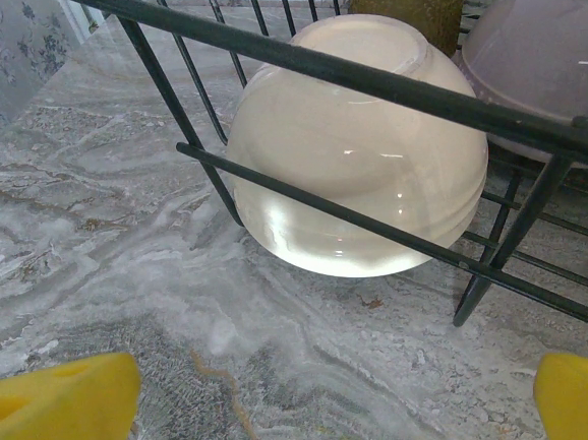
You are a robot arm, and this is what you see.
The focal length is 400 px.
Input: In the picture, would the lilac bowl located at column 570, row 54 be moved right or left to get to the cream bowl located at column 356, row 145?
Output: left
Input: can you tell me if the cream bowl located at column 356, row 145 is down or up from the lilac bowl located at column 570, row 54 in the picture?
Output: down
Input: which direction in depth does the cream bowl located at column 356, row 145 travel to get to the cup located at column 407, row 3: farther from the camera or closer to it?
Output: farther
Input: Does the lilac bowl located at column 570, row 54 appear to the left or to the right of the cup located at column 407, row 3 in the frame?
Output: right
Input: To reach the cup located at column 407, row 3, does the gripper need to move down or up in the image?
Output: up
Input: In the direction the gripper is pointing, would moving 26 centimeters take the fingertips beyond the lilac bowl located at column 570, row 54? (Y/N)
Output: Y
